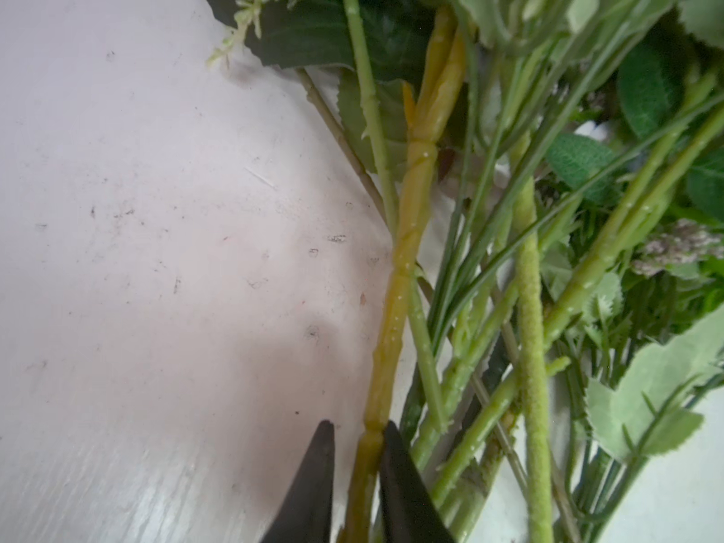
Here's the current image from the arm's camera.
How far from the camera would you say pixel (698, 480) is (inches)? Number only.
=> 6.3
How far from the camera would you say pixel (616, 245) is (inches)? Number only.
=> 4.0
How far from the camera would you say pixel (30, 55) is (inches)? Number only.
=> 4.4
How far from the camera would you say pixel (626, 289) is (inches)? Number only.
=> 4.8
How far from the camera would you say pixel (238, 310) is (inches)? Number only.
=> 4.6
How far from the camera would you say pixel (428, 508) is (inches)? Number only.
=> 2.4
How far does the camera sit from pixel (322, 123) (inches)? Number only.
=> 5.4
